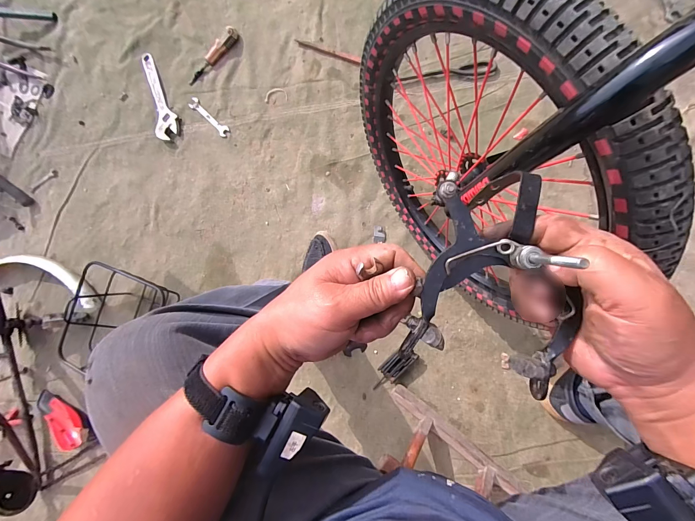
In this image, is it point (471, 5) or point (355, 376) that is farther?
point (355, 376)

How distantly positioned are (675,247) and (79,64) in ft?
4.319

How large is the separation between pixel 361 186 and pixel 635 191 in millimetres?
550

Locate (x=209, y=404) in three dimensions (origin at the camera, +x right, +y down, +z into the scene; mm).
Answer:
(-103, 107, 237)

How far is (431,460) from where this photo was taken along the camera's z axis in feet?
2.214

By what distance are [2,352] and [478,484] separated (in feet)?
4.085

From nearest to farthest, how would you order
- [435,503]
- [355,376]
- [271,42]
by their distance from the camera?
[435,503], [355,376], [271,42]

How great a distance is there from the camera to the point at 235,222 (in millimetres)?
813

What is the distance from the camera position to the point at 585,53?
226 millimetres

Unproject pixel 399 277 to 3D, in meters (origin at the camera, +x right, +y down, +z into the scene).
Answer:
(0.036, 0.012, 0.220)

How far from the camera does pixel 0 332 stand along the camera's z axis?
827 millimetres

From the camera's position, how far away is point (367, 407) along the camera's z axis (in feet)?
2.359

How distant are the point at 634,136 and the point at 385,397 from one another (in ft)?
2.091

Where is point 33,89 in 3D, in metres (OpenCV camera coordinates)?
(-0.887, -0.484, 0.900)

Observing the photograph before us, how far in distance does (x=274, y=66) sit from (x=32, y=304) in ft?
3.125

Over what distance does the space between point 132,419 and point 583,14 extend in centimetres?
47.5

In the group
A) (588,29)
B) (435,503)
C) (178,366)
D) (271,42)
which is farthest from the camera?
(271,42)

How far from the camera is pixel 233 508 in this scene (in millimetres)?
284

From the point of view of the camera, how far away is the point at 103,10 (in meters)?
0.892

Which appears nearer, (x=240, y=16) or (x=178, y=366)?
(x=178, y=366)

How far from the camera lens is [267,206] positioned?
796 millimetres

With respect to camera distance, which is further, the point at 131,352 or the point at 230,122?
the point at 230,122

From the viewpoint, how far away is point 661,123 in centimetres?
22.3
